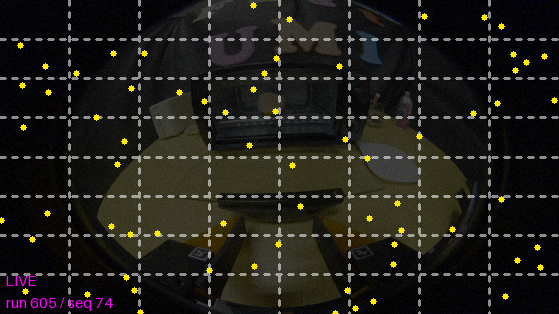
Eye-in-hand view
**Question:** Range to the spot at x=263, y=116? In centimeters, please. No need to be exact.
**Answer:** About 28 centimeters

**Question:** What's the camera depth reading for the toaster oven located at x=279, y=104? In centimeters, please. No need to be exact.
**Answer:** About 27 centimeters

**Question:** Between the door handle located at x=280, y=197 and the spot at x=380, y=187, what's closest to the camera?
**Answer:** The door handle located at x=280, y=197

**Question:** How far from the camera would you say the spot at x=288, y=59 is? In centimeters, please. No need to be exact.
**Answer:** About 52 centimeters

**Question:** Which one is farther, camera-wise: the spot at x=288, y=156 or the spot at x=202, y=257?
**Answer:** The spot at x=288, y=156

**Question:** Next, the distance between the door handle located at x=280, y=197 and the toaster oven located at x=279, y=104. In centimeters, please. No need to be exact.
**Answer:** About 21 centimeters

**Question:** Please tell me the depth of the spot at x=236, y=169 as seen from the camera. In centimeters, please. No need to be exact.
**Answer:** About 25 centimeters

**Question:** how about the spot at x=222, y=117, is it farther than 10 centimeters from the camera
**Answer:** Yep

